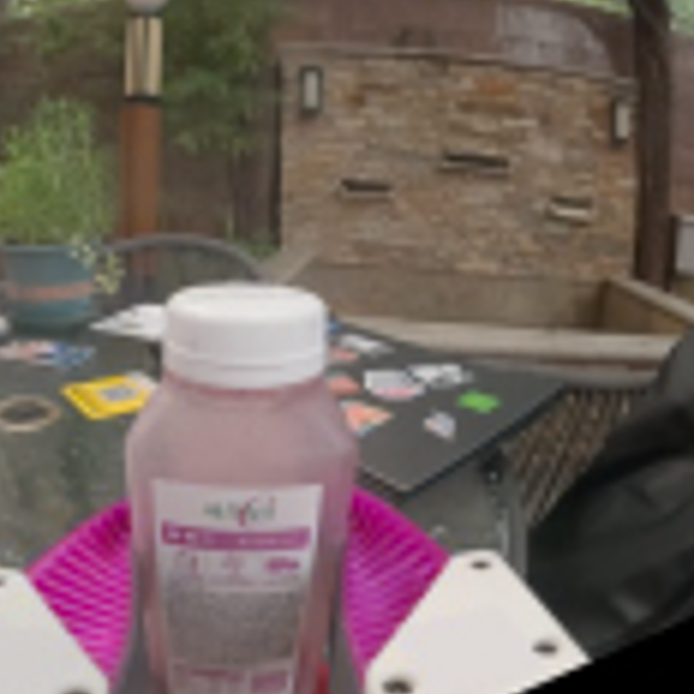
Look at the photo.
stone wall position in the image = column 451, row 164
range to the point at column 367, row 182 = 3.2 m
true distance the point at column 469, row 182 to the point at column 2, row 409 = 3.2 m
